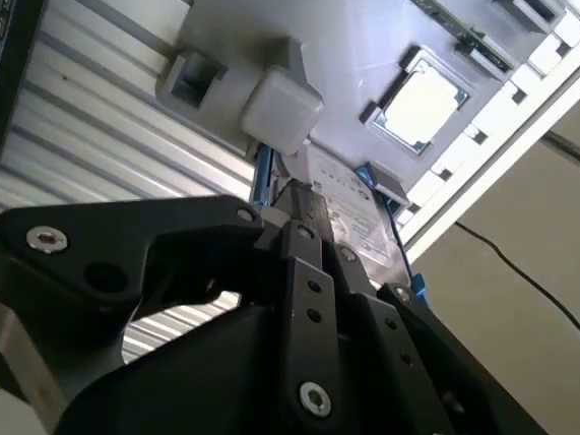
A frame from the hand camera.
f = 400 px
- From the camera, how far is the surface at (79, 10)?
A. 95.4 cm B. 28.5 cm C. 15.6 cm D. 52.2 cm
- B.
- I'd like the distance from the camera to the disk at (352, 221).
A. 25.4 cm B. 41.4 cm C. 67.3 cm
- A.
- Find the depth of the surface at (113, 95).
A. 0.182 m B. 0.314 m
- B.
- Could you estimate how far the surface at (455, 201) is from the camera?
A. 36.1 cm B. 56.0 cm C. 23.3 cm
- A.
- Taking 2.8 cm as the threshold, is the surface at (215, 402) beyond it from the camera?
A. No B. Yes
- B.
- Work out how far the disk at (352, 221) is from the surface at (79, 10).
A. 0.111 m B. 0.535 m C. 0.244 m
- C.
